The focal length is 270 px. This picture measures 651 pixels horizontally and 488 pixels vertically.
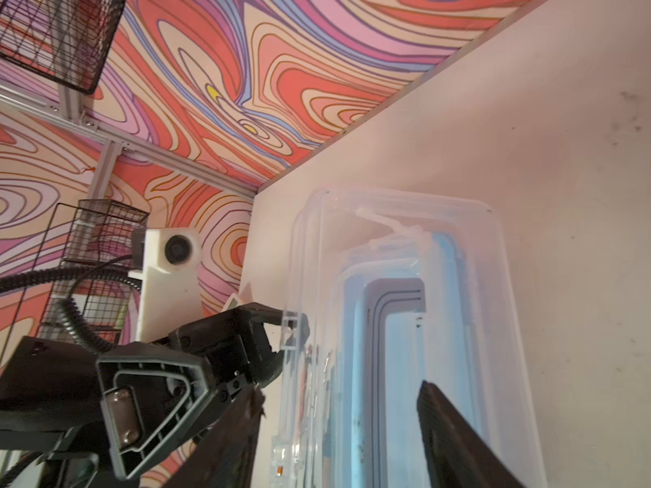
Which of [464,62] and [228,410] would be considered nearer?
[228,410]

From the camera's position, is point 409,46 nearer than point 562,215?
No

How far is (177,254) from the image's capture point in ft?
0.70

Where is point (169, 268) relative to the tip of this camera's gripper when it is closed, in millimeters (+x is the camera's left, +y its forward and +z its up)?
(119, 115, 33)

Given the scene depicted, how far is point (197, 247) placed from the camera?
0.23 m

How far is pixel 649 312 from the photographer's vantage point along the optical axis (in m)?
0.20

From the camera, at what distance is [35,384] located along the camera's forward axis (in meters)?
0.20

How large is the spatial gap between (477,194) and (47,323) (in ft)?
2.60

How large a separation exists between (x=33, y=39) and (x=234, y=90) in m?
0.32

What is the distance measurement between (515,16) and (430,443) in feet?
1.53

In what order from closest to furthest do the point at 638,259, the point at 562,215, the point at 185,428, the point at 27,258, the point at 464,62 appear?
1. the point at 185,428
2. the point at 638,259
3. the point at 562,215
4. the point at 464,62
5. the point at 27,258

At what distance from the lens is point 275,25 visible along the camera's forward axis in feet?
1.40

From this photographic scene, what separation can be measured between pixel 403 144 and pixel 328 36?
19.6 centimetres

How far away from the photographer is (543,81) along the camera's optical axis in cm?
28.9

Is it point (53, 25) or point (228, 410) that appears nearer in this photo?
point (228, 410)

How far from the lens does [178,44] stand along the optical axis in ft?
1.59

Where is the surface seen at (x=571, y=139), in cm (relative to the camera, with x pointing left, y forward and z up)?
(-24.0, 25.7, 9.5)

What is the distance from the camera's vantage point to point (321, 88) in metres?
0.52

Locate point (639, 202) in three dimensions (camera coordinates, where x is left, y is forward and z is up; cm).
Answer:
(-25.3, 21.2, 3.1)

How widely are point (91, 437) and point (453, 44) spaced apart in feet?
1.99

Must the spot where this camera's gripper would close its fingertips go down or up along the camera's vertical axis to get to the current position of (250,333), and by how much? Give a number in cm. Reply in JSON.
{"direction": "down", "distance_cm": 2.0}

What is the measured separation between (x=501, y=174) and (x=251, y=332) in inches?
12.02

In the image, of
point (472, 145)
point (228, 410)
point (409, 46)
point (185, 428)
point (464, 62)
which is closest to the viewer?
point (228, 410)

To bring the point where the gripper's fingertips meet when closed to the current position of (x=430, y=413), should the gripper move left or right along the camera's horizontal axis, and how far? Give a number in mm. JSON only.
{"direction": "right", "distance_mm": 30}

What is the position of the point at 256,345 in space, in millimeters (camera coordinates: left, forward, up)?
(57, 230, -79)

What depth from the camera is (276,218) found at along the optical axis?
2.430ft

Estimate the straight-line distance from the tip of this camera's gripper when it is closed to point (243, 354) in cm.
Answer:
16.8
